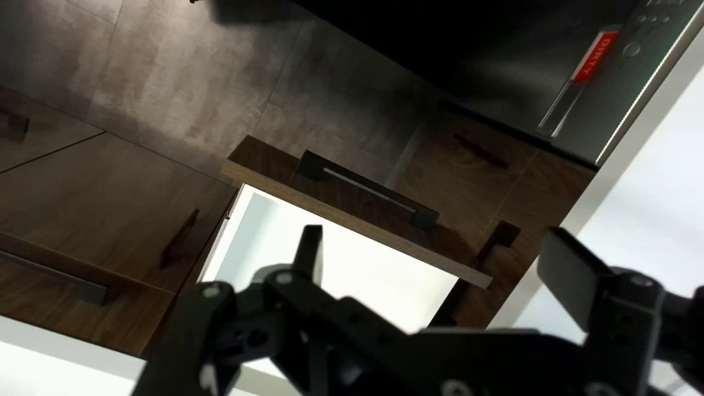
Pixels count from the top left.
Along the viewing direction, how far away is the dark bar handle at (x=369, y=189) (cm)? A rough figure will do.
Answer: 63 cm.
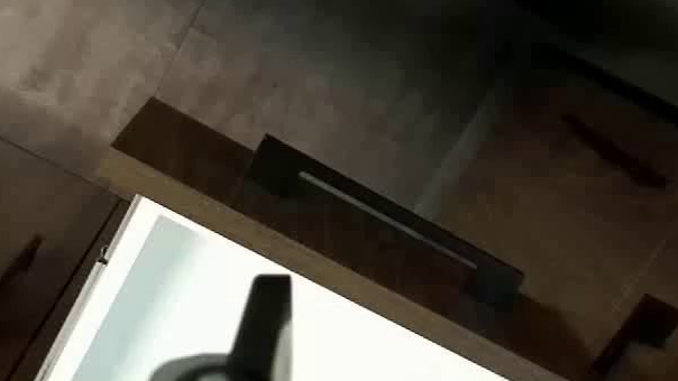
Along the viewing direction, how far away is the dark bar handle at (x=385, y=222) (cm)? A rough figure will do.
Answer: 63 cm.
